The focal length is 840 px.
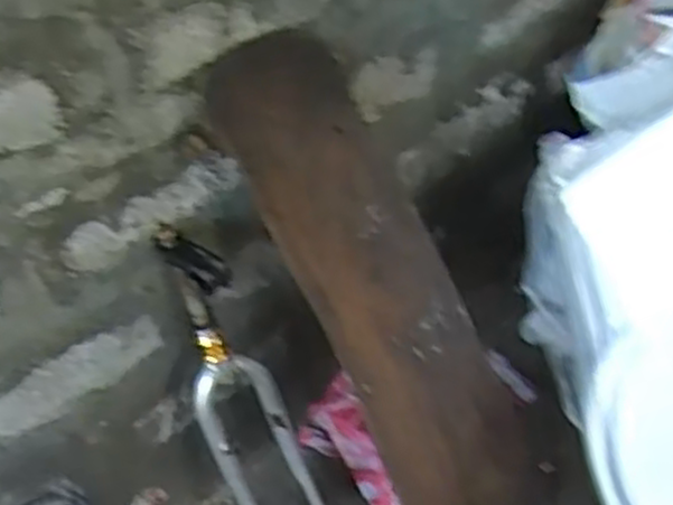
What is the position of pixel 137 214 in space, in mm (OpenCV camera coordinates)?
(-269, -50, 1160)

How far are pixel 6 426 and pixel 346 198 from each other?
56.9cm

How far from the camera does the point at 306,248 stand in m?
1.174

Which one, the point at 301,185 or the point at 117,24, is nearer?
the point at 117,24

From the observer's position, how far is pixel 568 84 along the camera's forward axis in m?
1.585

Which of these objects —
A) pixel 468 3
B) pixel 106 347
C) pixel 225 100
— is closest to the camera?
pixel 225 100

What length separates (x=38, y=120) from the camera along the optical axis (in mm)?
1009

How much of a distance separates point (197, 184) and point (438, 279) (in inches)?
15.18

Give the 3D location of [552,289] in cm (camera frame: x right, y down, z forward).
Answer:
(38.8, 6.6, 149.4)

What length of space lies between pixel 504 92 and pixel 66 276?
34.98 inches

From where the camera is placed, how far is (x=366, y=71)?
1316mm

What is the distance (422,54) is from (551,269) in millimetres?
432

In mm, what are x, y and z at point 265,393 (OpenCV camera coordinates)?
(-114, 229, 1360)

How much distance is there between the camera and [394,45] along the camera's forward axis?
1338 millimetres

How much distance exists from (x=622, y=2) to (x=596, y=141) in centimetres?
38.3

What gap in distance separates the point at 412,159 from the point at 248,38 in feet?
1.498

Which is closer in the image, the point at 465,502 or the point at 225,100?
the point at 225,100

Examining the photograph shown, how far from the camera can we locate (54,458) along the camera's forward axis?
1.269m

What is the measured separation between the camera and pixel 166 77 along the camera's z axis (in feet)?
3.599

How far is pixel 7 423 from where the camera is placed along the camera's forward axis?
46.26 inches

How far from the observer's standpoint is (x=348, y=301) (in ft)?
3.974

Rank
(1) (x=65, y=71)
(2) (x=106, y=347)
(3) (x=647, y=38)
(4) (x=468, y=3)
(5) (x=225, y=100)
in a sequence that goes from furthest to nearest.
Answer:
(3) (x=647, y=38) → (4) (x=468, y=3) → (2) (x=106, y=347) → (5) (x=225, y=100) → (1) (x=65, y=71)

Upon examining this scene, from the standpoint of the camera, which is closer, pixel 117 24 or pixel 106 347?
pixel 117 24
